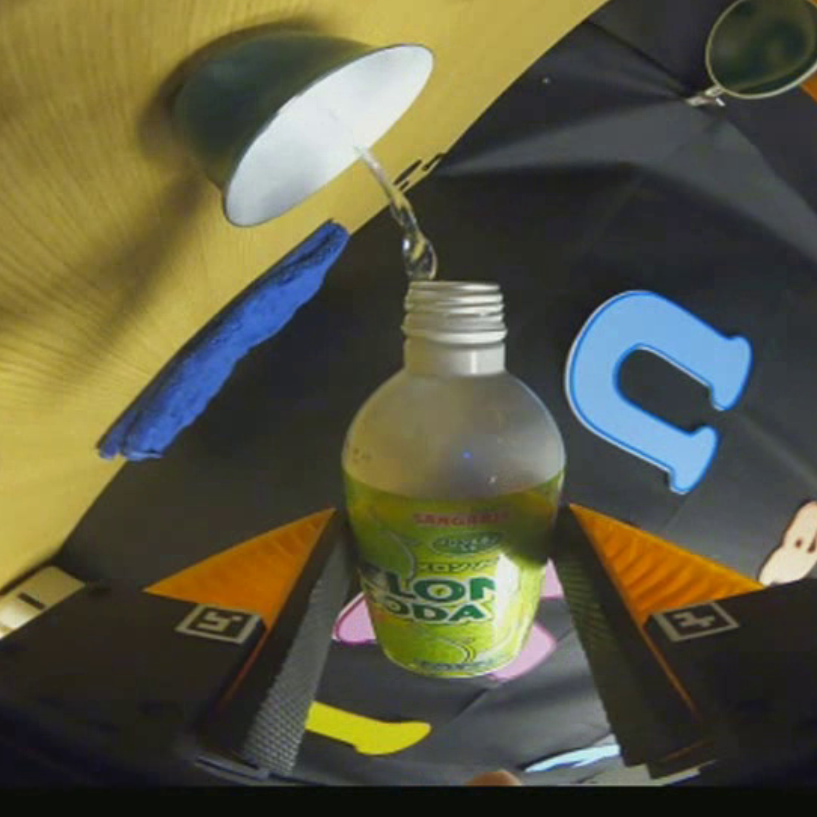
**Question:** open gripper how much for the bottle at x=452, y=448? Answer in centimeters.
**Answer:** 5.4

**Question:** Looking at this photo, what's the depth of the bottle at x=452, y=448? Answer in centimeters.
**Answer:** 10.6

